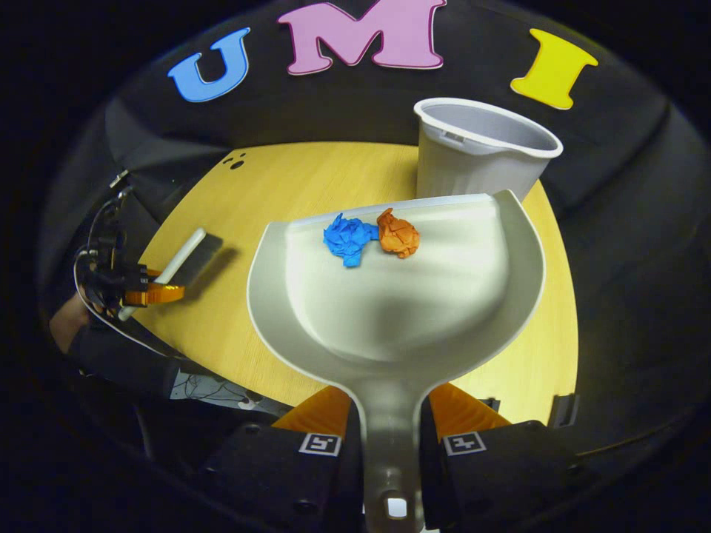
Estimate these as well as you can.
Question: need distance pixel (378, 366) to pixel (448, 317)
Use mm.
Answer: 52 millimetres.

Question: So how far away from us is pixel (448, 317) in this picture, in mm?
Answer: 128 millimetres.

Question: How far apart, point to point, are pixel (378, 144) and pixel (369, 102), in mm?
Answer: 132 millimetres.

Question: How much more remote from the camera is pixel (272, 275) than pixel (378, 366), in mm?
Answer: 39 millimetres.

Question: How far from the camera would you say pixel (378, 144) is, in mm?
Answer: 522 millimetres.

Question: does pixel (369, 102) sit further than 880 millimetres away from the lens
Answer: No.

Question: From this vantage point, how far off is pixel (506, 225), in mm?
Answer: 131 millimetres.

